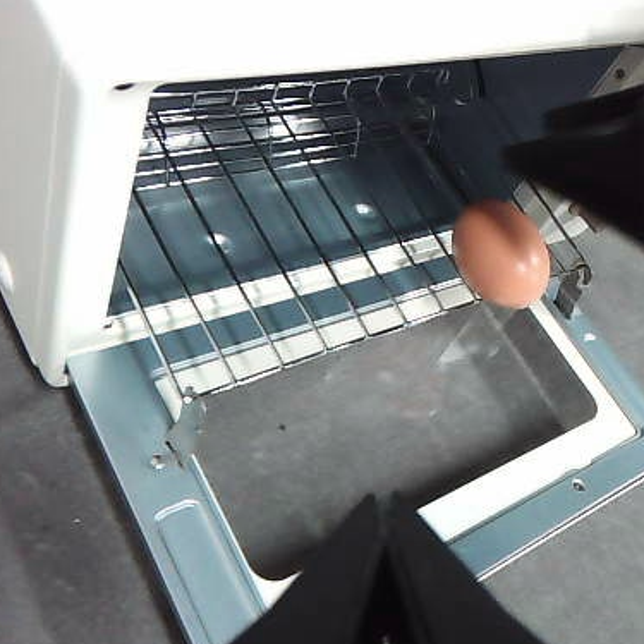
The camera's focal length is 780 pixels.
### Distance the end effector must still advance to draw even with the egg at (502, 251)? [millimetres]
Roughly 269 mm ahead of the tips.

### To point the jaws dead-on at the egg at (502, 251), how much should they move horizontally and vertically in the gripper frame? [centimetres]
You'd move 5.6 cm to the right and 2.9 cm down.

